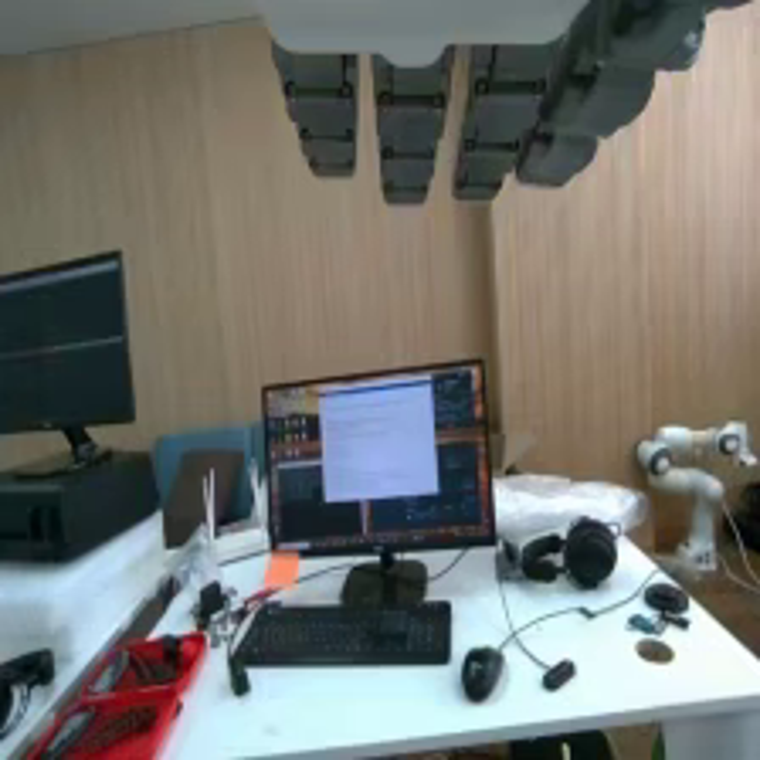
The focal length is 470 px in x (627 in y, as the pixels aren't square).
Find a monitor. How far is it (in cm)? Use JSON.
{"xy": [385, 466], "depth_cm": 109.5}
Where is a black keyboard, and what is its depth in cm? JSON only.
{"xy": [422, 636], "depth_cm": 91.9}
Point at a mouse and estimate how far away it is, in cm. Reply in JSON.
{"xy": [480, 670], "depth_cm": 78.7}
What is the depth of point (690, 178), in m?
2.51
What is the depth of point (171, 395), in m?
2.67
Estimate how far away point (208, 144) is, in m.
2.59
